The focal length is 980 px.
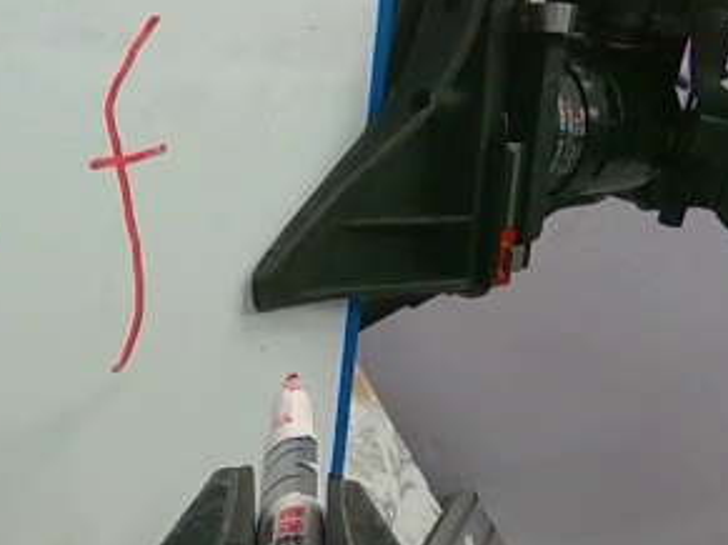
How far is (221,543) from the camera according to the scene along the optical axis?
0.108 metres

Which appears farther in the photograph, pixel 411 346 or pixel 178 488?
pixel 411 346

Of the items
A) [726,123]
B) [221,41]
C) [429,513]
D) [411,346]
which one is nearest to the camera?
[221,41]

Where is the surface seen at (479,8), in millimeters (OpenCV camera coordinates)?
(36, -82, 322)

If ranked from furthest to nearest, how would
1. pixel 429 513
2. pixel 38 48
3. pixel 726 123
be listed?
pixel 429 513 → pixel 726 123 → pixel 38 48

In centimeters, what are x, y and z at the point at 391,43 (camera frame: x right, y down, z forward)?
(0.8, -7.4, 33.1)

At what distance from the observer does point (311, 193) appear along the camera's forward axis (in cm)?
31.4

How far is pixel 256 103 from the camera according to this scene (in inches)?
11.63

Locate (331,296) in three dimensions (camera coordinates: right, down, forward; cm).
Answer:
(-1.1, 0.8, 31.5)

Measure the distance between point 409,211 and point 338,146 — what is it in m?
0.031

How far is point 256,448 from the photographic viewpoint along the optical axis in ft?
1.027

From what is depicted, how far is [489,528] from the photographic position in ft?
2.611

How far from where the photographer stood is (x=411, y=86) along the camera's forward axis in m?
0.327

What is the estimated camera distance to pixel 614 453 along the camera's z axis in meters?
0.757

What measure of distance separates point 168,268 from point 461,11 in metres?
0.126

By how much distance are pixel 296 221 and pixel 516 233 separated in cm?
7.9

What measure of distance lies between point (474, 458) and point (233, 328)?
523 mm

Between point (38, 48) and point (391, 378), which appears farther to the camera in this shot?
point (391, 378)

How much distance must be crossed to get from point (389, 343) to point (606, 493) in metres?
0.207

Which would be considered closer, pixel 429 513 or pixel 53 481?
pixel 53 481

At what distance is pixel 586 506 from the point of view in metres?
0.772

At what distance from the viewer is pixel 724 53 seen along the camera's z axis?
384 mm

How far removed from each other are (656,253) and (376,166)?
458mm
